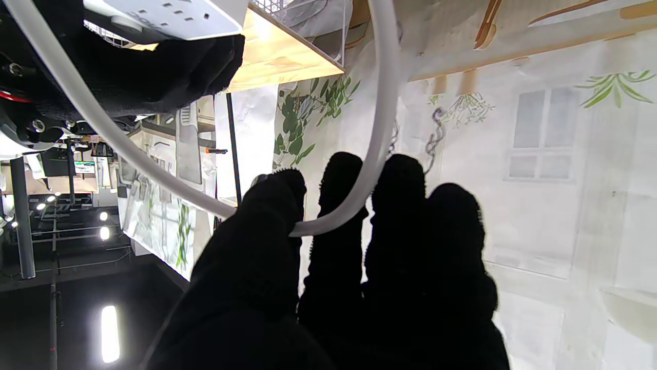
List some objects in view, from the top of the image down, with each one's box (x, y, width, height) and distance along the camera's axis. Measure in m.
- black metal pole: [10, 157, 25, 122]; 1.015 m
- fluorescent ceiling light: [101, 306, 19, 57]; 2.786 m

